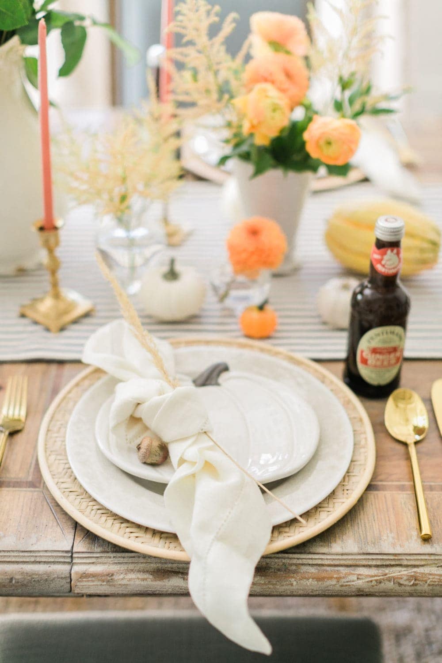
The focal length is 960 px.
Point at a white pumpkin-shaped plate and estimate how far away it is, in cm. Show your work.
Location: (236, 428)
Opposite edges: (97, 442), (318, 422)
Size in the image = sqrt((318 - 97)**2 + (442 - 422)**2) = 222 px
Actual size ~ 23.2 cm
Distance from the camera = focal length * actual size / size in the image = 960 * 23.2 / 222 = 100.3 cm
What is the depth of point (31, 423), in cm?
105.7
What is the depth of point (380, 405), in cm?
108.5
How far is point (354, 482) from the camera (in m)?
0.957
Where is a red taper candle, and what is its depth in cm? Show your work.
Location: (44, 128)
Opposite edges: (42, 18), (48, 229)
Size in the image = sqrt((48 - 42)**2 + (229 - 18)**2) = 211 px
Actual size ~ 24.7 cm
Distance from the camera = focal length * actual size / size in the image = 960 * 24.7 / 211 = 112.4 cm
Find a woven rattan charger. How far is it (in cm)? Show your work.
Location: (171, 542)
Opposite edges: (43, 473), (375, 457)
Size in the image = sqrt((375 - 43)**2 + (473 - 457)**2) = 332 px
Actual size ~ 32.9 cm
Distance from the camera = focal length * actual size / size in the image = 960 * 32.9 / 332 = 95.1 cm
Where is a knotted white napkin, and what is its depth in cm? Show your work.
Location: (194, 485)
Opposite edges: (120, 320), (268, 652)
Size in the image = sqrt((268 - 120)**2 + (652 - 320)**2) = 363 px
Actual size ~ 33.6 cm
Distance from the camera = focal length * actual size / size in the image = 960 * 33.6 / 363 = 88.9 cm
